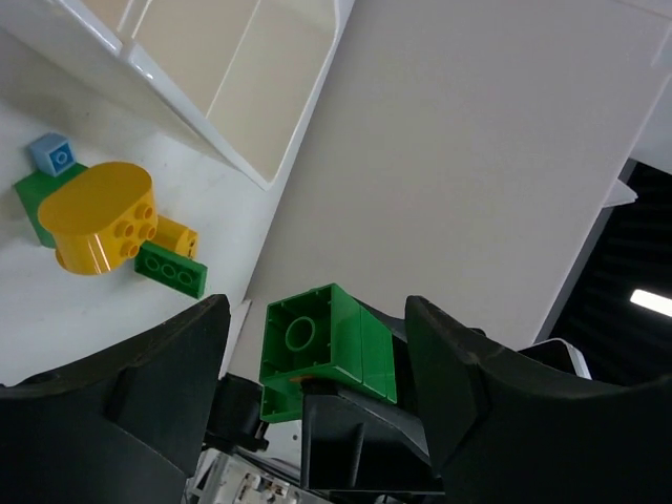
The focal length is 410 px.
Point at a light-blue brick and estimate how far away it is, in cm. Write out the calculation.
Position in the image: (53, 154)
Edge pixels: (34, 164), (69, 146)
Apparent size = √((69 − 34)² + (164 − 146)²) = 39 px
True size ≈ 2.0 cm
Distance = focal length × true size / apparent size = 410 × 2.0 / 39 = 21.0 cm
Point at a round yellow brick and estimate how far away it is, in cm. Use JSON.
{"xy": [100, 215], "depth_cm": 20.8}
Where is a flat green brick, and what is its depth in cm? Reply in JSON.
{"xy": [170, 268], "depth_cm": 34.7}
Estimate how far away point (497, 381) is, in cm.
6.9
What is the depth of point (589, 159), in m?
0.710
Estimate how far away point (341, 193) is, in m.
0.765
